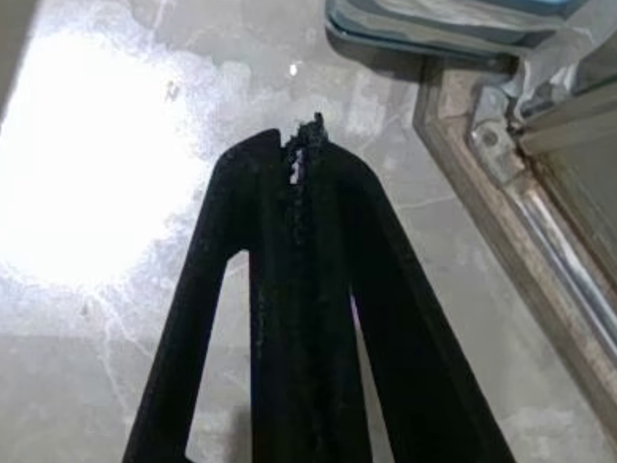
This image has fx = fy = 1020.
Tell me how far into the scene the point at (371, 130) sits, measured from the camera. I need it in inches. Return JSON.
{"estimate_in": 23.6}
What's the camera's distance to the point at (32, 91)? I need it in inches. Return JSON.
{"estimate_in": 21.9}
How much distance separates the camera from the point at (292, 29)? I need it in inches. Return JSON.
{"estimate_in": 23.3}
What distance is the point at (191, 3) from the camera at? I need it in inches. Return JSON.
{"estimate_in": 22.6}
